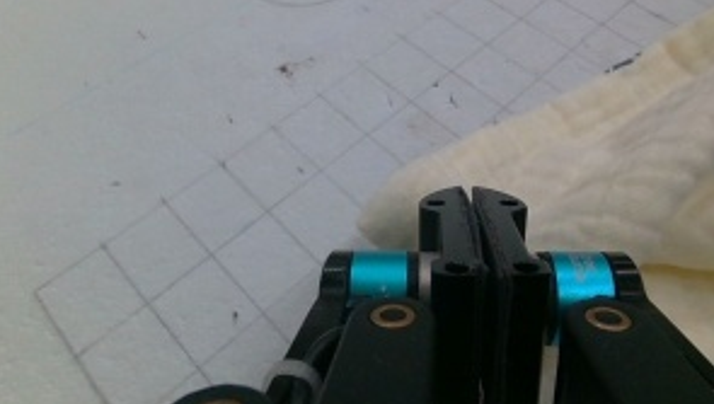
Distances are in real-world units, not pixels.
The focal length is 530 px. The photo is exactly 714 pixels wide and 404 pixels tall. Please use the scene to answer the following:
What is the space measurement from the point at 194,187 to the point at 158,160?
0.016 meters

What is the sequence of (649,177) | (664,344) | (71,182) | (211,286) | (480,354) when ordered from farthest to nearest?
(71,182)
(211,286)
(649,177)
(480,354)
(664,344)

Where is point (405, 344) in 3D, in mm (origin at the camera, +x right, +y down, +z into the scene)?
(6, 18, 65)

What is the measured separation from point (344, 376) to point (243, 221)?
101 millimetres

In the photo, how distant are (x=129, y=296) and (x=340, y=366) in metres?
0.102

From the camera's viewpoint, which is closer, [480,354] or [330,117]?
[480,354]

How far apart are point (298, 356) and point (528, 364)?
34mm

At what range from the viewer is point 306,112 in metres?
0.175

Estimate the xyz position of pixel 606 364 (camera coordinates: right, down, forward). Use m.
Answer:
(0.030, 0.019, 0.059)

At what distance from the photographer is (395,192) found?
0.463 ft

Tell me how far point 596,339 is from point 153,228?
0.128 metres

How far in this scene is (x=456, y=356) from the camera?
3.12 inches

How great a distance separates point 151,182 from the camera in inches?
6.50

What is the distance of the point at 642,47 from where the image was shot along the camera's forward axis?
0.181m

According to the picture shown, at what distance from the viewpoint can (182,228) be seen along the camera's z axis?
0.511ft

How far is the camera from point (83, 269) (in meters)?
0.151

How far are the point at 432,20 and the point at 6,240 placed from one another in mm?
154

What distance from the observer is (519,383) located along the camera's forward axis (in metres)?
0.078

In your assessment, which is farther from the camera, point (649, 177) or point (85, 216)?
point (85, 216)

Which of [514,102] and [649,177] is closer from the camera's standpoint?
[649,177]

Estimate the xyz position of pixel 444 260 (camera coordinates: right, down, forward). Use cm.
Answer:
(1.4, 0.9, 8.2)

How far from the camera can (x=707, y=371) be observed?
0.201ft

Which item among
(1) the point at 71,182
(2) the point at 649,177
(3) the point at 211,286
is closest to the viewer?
(2) the point at 649,177
